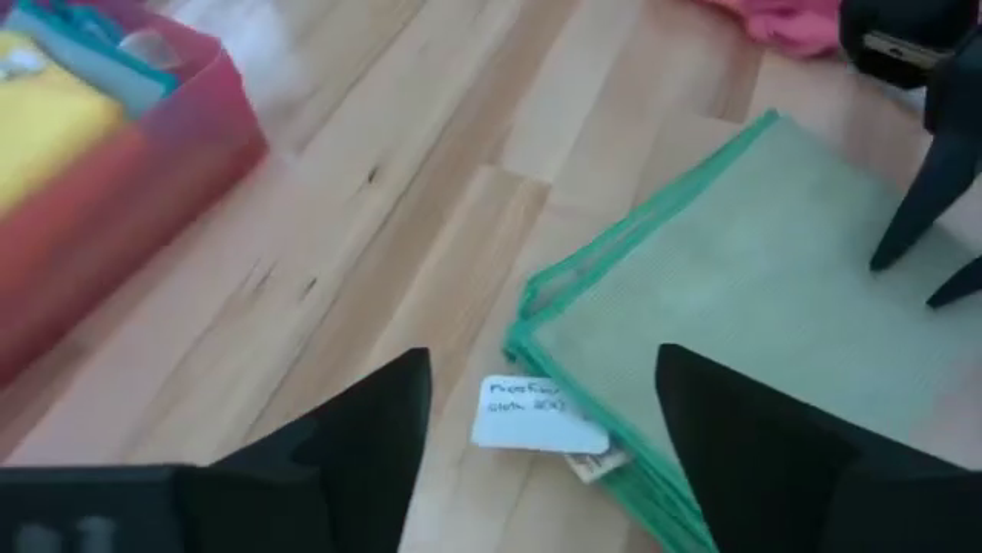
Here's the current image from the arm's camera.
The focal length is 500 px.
A person stands in front of the camera, facing it. Which of their hands, left or right, is farther from the green towel at [728, 271]?
Answer:
right
If you stood where the camera is, facing the same way, which way, left or right, would you turn your head to look straight at the green towel at [728, 271]?
Answer:
right
If the robot turns its camera a little to the left, does the pink cloth at [789, 23] move toward the middle of the view?
Answer:
no
